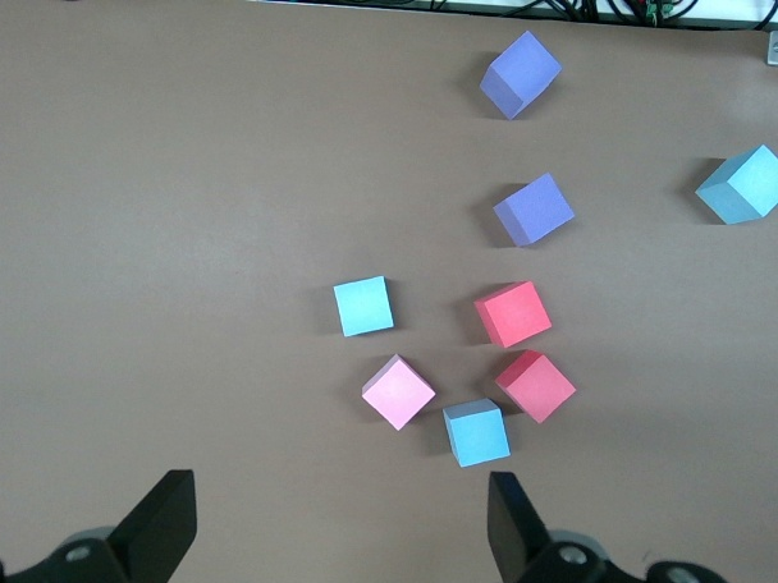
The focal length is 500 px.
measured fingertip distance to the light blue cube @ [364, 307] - 42.2 centimeters
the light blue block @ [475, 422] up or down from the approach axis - Down
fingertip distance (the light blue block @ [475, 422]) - 44.7 centimeters
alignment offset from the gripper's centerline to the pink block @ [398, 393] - Right 4.0 centimeters and down 7.0 centimeters
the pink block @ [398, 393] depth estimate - 58.5 centimeters
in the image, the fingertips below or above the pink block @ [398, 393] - Below
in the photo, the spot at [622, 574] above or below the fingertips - Below
